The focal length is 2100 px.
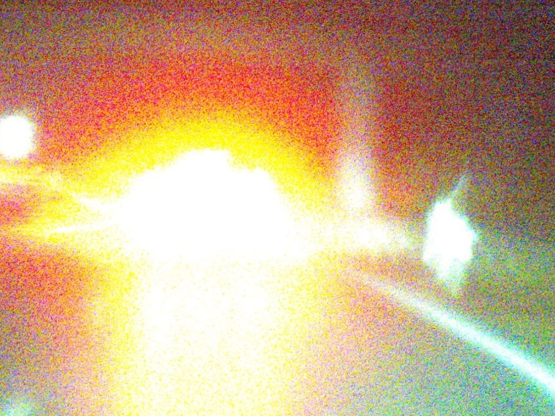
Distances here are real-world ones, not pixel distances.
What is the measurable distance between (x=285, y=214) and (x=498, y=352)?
10517 millimetres

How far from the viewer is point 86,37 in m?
51.5

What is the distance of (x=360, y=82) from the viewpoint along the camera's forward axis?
59652 millimetres

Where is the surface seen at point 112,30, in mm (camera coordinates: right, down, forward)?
(-4029, -4308, 51547)

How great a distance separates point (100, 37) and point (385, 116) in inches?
437

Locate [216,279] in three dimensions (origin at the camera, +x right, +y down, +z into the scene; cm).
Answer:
(-87, 101, 2990)

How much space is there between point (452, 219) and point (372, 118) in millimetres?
29402

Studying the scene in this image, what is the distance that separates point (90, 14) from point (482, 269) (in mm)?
21798

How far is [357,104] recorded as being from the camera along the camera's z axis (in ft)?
196

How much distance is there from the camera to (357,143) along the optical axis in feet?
196

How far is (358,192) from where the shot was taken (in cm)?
5989

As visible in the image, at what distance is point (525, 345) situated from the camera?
18962 mm

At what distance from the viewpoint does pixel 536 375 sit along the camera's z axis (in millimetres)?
16842

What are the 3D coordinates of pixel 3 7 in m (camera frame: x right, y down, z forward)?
(-6.39, -4.65, 49.16)

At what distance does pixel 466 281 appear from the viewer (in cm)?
3039

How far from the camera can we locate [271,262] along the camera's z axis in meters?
29.9
